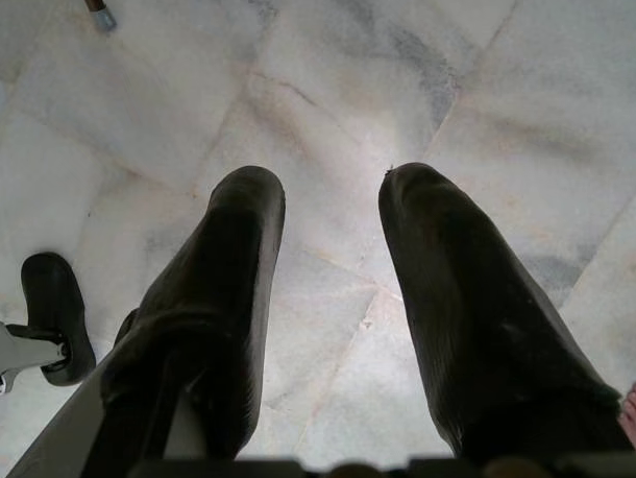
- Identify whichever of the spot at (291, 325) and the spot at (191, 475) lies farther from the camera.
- The spot at (291, 325)
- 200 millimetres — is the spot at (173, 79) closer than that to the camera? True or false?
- False
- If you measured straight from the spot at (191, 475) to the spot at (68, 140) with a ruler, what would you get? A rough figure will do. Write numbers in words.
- Six hundred sixty-three millimetres
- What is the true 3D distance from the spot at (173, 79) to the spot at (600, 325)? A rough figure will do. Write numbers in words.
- Seven hundred forty-four millimetres
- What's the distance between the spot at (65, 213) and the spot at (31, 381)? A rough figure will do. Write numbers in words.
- Two hundred fifty-nine millimetres
